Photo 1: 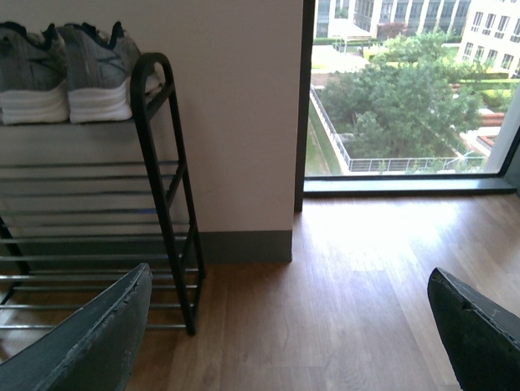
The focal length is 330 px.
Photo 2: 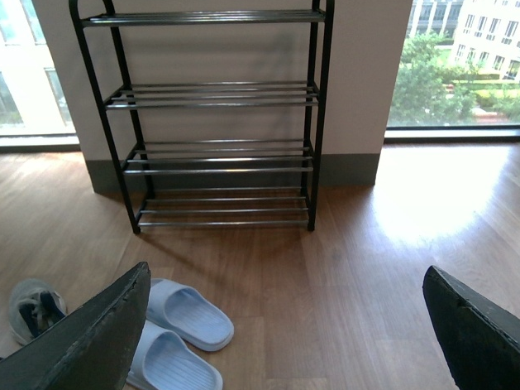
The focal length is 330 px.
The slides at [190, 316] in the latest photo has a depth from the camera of 0.649 m.
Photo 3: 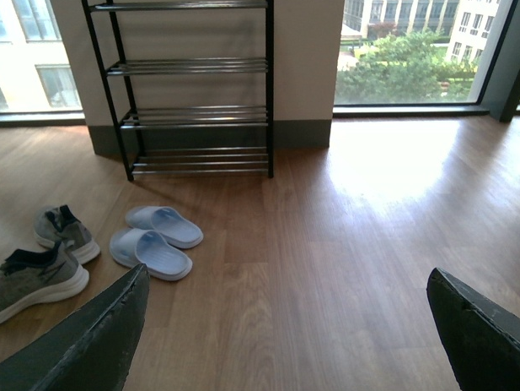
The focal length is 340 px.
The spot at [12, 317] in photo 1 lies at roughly 0.777 m from the camera.
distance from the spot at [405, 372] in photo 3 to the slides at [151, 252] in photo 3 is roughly 0.581 m
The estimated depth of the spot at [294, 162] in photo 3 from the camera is 1.256 m.
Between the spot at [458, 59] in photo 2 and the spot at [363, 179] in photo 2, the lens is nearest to the spot at [363, 179] in photo 2.
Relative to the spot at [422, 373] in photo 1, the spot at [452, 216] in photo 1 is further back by 0.452 m.
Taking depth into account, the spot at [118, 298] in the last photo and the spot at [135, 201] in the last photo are 1.006 m apart.
